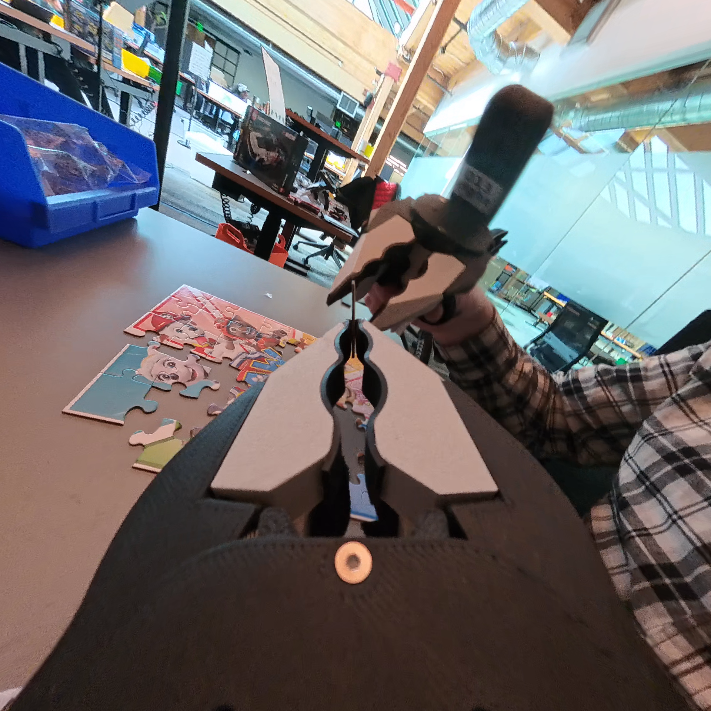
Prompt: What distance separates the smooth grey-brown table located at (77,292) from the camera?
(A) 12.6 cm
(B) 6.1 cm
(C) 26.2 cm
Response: C

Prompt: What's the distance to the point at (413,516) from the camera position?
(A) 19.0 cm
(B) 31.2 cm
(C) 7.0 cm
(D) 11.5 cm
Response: C

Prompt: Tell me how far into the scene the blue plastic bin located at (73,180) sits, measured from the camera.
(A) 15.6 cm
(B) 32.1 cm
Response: B

